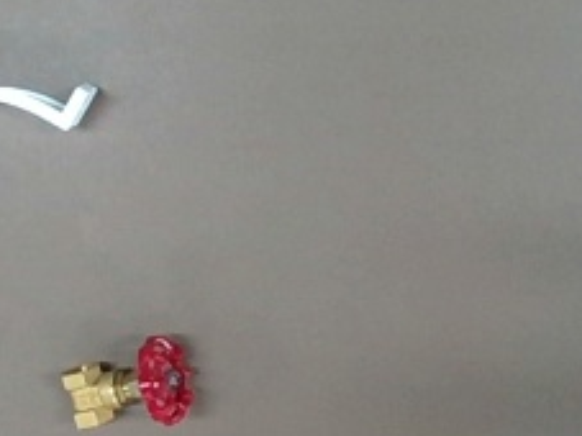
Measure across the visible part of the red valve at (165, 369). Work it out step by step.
Actual span ~ 5.0 cm
Edges: (165, 337), (165, 424)
Apparent span = 424 - 337 = 87 px
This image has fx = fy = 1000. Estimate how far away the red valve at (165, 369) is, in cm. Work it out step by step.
Distance = focal length * actual span / apparent span = 1000 * 5.0 / 87 = 57.5 cm
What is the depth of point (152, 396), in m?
0.562
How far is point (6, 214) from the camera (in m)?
0.594
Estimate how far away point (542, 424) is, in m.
0.597
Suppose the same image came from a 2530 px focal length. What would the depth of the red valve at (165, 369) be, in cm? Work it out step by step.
Distance = focal length * actual span / apparent span = 2530 * 5.0 / 87 = 145.4 cm
